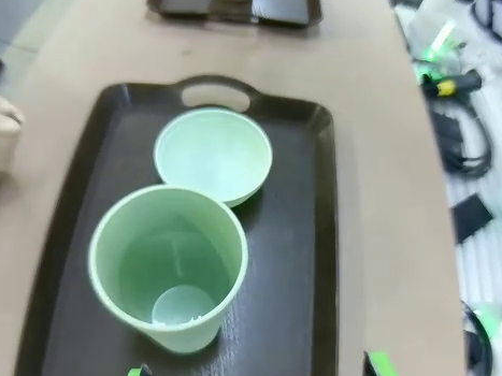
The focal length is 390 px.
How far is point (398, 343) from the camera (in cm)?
36.0
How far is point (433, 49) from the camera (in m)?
0.790
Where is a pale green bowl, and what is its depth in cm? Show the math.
Position in the image: (212, 153)
Edge pixels: (160, 133), (268, 172)
Apparent size = √((268 - 160)² + (172 - 133)²) = 115 px
Actual size ≈ 11.5 cm
Depth = focal length × actual size / apparent size = 390 × 11.5 / 115 = 39.0 cm
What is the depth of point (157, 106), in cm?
46.5
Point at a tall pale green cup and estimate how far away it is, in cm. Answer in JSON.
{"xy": [167, 262], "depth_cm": 31.1}
